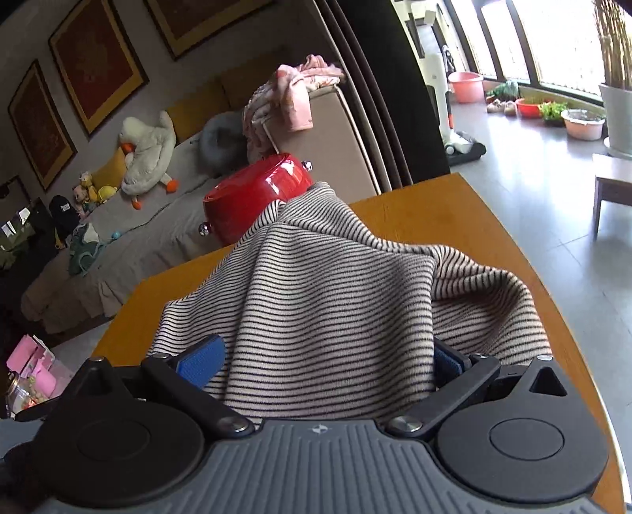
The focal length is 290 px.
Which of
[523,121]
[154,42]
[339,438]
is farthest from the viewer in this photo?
[523,121]

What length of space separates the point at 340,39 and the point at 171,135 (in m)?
1.105

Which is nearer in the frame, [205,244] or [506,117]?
[205,244]

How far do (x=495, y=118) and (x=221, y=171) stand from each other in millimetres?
2147

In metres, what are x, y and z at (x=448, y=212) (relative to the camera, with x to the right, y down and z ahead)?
(0.117, -0.051, 0.249)

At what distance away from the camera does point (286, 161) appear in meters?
0.582

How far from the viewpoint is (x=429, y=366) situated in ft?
0.369

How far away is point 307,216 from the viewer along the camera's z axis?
237 mm

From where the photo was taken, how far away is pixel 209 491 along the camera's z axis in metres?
0.037

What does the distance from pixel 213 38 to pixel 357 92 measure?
102.5 cm

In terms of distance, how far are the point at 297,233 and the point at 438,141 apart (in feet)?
4.217

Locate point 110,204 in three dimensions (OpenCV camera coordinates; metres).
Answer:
(-1.389, -0.423, 1.561)

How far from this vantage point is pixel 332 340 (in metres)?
0.155

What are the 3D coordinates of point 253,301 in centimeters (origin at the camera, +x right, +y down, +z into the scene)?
(-4.2, 2.1, 18.3)

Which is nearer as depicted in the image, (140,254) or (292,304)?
(292,304)

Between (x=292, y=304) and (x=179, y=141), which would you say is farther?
(x=179, y=141)

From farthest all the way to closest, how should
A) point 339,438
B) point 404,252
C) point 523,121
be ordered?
point 523,121 > point 404,252 > point 339,438

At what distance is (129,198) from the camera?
1.522 m

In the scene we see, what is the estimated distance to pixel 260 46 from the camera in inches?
47.32

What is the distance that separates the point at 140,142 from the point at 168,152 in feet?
1.045

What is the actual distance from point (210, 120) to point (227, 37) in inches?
20.78

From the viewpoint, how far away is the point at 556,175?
102.6 centimetres

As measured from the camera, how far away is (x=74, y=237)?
1.605 metres
